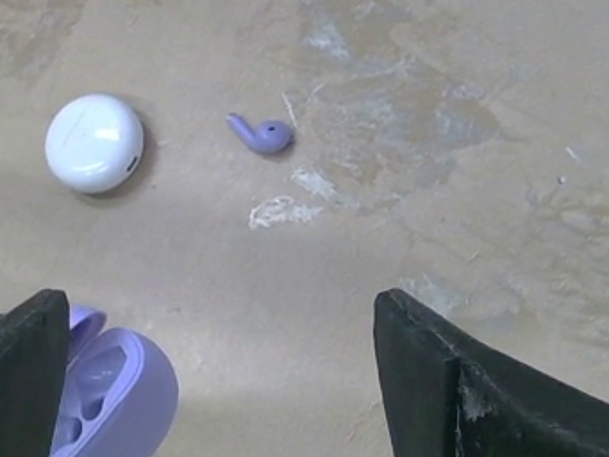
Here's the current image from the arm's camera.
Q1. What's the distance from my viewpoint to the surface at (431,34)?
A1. 0.333m

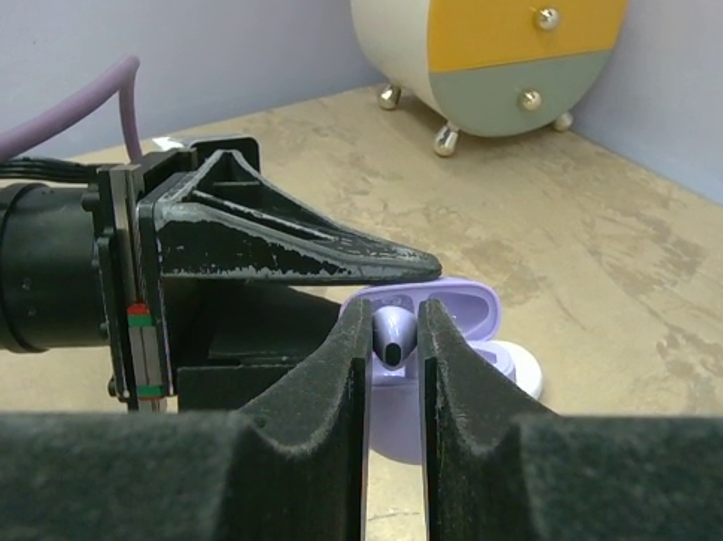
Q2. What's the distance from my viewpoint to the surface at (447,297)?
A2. 0.175m

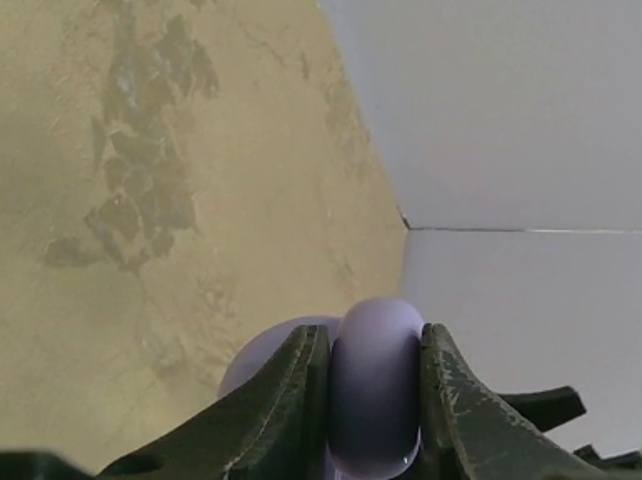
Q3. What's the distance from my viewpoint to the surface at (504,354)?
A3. 0.820m

